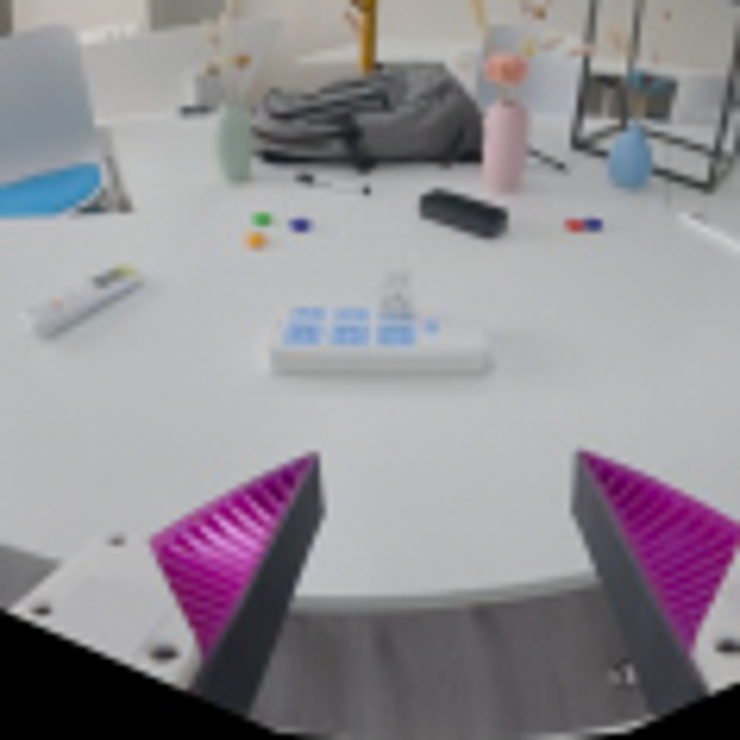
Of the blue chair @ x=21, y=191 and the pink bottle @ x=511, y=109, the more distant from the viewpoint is the blue chair.
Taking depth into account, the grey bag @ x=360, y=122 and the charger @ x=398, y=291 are 0.556 m apart.
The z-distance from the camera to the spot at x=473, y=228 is 0.759 m.
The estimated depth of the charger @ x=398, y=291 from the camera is 0.538 m.
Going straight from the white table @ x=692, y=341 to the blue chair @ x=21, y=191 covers 1.389 m.
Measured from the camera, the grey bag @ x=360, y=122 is 0.944 m away.
